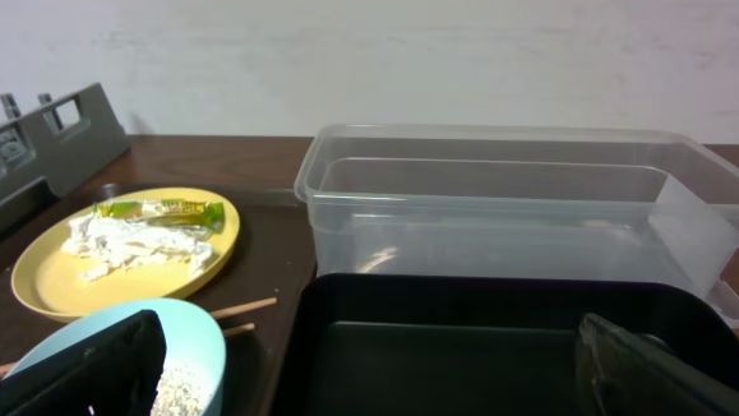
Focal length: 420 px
### Please verify whether the lens is less than 72 centimetres from the spot at pixel (134,165).
A. No
B. Yes
B.

### Please verify whether the lens is less than 90 centimetres from the spot at pixel (683,128).
A. No
B. Yes
B.

### Please verify whether the lens is less than 20 centimetres from the spot at pixel (437,392).
A. No
B. Yes
A.

### Please verify whether the lens is less than 60 centimetres from the spot at pixel (659,149).
A. No
B. Yes
B.

### Please verify whether the lens is less than 100 centimetres from the spot at pixel (236,111).
A. Yes
B. No
A.

### Please verify whether the lens is less than 40 centimetres from the spot at pixel (132,152).
A. No
B. Yes
A.

### Checking: how far is the spot at pixel (263,274) from my camera right now?
A. 35.9 centimetres
B. 19.3 centimetres
A.

### What's the spatial distance between the spot at pixel (263,274) and the spot at pixel (132,152)?
A. 36.8 centimetres
B. 68.6 centimetres
C. 10.6 centimetres
D. 19.7 centimetres
A.

